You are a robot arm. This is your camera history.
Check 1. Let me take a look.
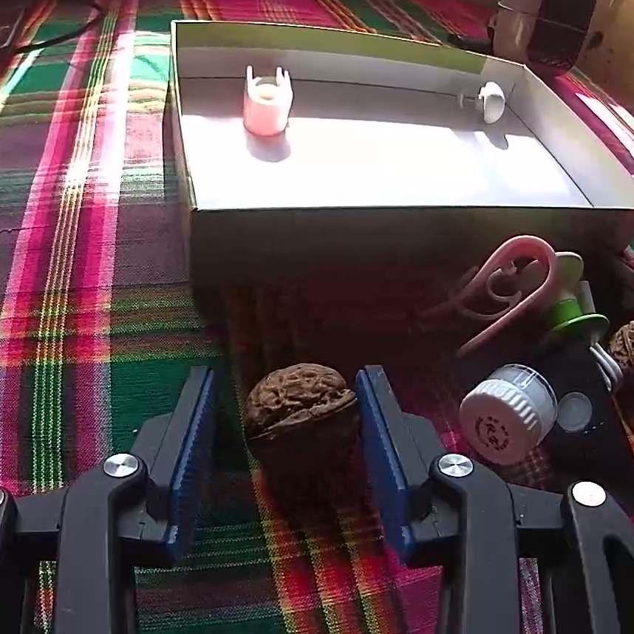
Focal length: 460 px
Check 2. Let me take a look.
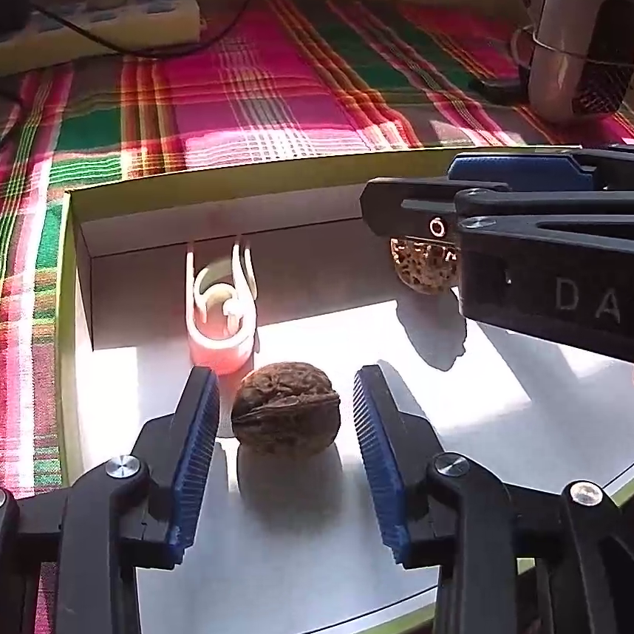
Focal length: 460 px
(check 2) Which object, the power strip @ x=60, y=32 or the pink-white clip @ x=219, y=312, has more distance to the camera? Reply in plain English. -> For the power strip @ x=60, y=32 versus the pink-white clip @ x=219, y=312, the deeper object is the power strip.
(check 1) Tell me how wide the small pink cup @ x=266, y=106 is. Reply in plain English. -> The real-world width of the small pink cup @ x=266, y=106 is close to 2.2 centimeters.
